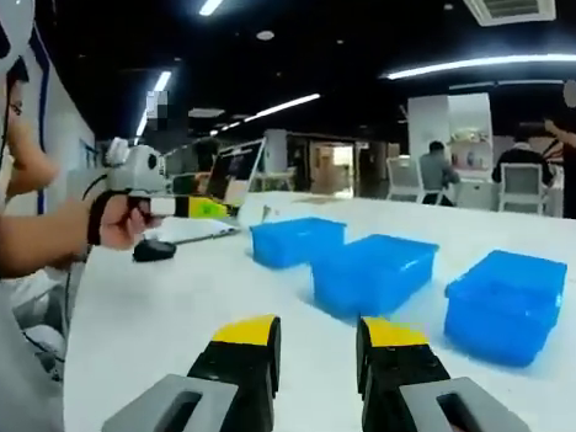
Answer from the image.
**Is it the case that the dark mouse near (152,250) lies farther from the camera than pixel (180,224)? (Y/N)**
N

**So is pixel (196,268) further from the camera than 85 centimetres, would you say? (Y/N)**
N

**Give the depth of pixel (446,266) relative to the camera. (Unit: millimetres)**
383 millimetres

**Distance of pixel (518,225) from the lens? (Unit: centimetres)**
54.2 centimetres

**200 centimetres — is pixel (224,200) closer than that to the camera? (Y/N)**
Y

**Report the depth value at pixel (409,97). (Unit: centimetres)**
441.1 centimetres

